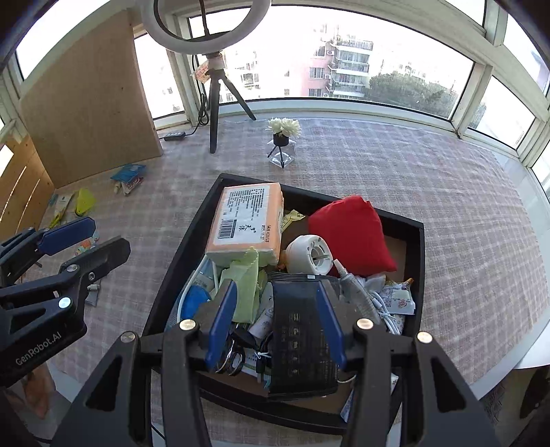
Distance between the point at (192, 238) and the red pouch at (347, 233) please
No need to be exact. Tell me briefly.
~22 centimeters

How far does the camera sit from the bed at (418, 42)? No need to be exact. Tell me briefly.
This image doesn't seem to have a bed in it.

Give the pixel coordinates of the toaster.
This photo doesn't show any toaster.

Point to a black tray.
(178, 254)

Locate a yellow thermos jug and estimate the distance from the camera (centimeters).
I can't find the yellow thermos jug in this picture.

